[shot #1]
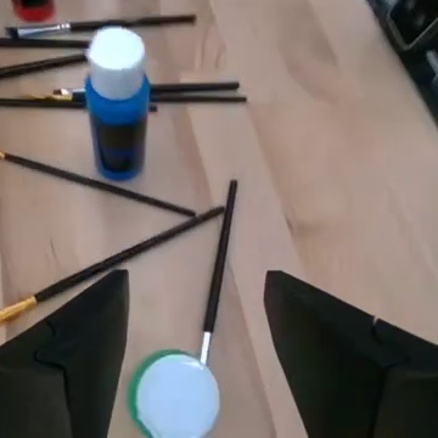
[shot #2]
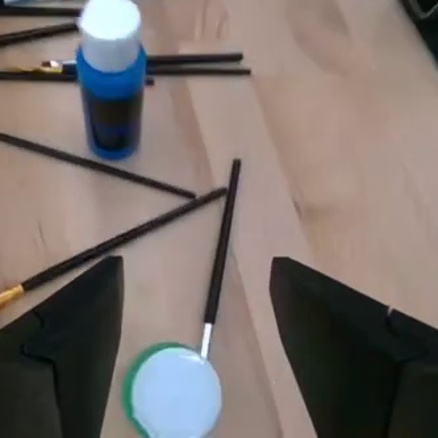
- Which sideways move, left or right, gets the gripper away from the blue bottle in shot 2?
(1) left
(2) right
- 2
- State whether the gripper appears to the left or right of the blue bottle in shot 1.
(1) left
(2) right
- 2
